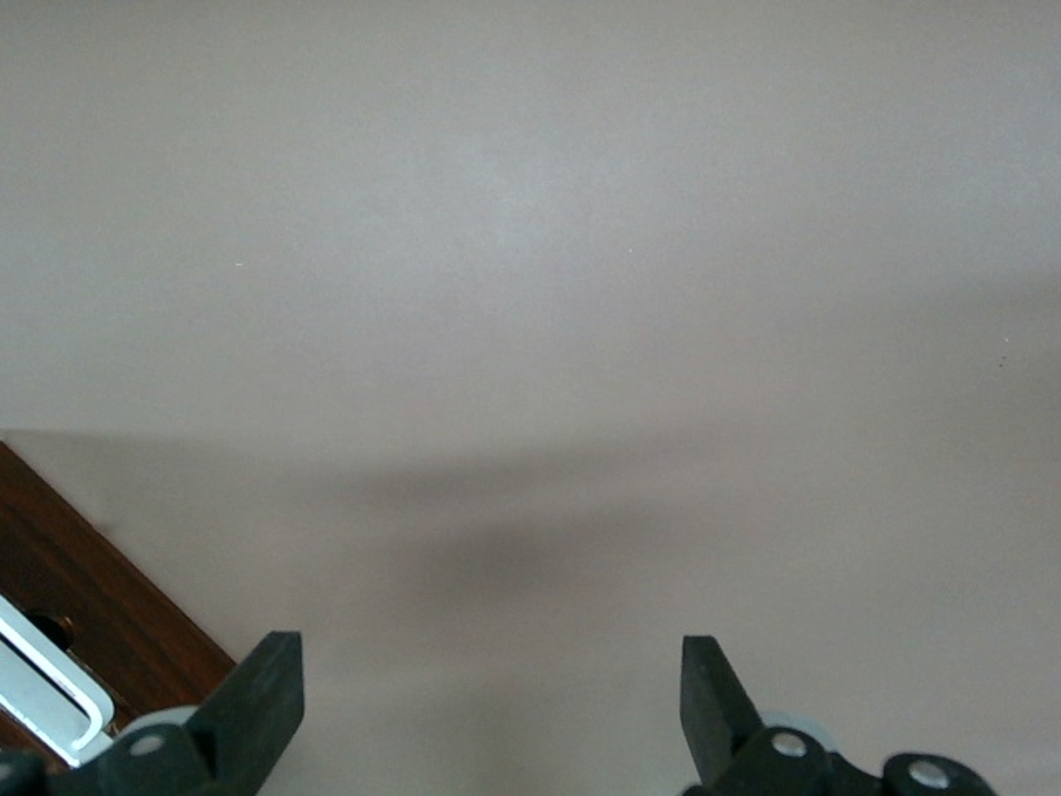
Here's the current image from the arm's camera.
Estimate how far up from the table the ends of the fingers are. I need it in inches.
~16.2 in
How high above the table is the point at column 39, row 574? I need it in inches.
~2.7 in
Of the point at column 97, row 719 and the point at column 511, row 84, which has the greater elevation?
The point at column 97, row 719
